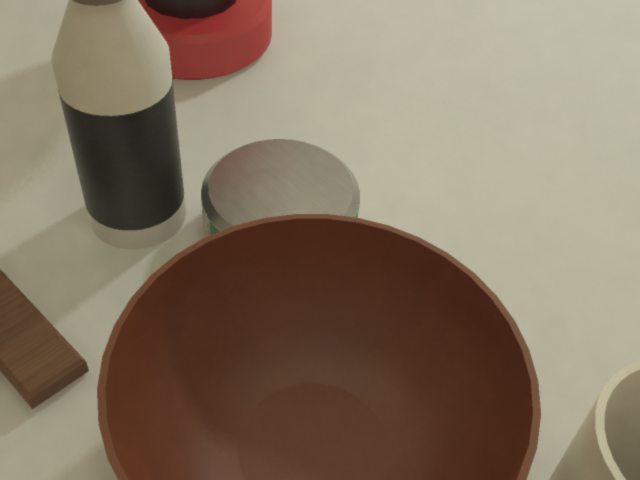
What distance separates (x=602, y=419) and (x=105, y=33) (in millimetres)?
251

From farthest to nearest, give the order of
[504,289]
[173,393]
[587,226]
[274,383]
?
[587,226], [504,289], [274,383], [173,393]

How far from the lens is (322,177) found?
41.7 cm

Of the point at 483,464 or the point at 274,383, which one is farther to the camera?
the point at 274,383

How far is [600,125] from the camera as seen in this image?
0.518m

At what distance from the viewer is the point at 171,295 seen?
0.335m

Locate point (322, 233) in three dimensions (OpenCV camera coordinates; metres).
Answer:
(0.001, -0.003, 0.357)

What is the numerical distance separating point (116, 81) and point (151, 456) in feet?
0.532

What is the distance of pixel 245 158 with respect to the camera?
1.391 feet

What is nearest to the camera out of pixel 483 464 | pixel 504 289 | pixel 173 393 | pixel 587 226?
pixel 483 464

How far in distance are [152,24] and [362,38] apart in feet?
0.821

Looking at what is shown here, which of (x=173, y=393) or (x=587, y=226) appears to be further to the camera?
(x=587, y=226)

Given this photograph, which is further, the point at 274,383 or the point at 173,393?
the point at 274,383

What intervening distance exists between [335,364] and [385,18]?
32.5cm

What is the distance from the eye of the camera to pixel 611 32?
59.9cm

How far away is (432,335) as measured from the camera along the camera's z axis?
0.355 meters

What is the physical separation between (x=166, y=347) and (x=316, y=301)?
2.98 inches

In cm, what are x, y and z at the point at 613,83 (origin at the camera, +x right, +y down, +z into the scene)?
(21.0, -11.2, 55.2)

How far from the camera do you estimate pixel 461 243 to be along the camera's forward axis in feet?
1.435

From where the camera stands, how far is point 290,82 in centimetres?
53.3

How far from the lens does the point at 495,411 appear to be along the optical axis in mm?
320

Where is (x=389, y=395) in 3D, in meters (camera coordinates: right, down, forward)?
(0.032, 0.072, 0.360)

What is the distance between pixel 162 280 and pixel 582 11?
0.449m
